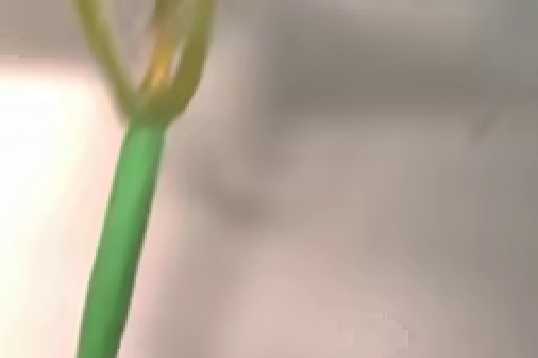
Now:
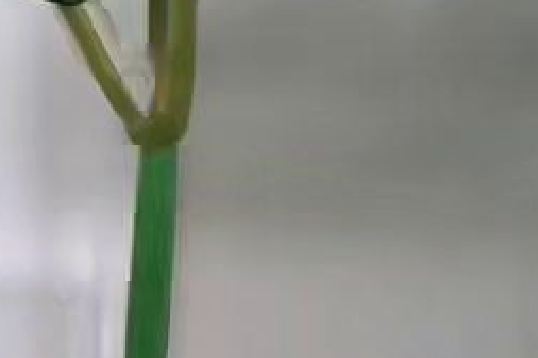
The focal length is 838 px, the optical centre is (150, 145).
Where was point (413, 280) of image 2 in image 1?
out of view
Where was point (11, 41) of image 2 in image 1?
out of view
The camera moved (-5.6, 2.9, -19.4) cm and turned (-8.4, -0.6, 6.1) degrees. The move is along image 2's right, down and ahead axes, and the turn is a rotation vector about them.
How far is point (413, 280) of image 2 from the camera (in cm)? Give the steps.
Same point in image 1: out of view, so can't triangulate
Estimated depth ≈ 31.6 cm
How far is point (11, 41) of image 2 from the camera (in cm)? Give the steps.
Same point in image 1: out of view, so can't triangulate
Estimated depth ≈ 29.9 cm
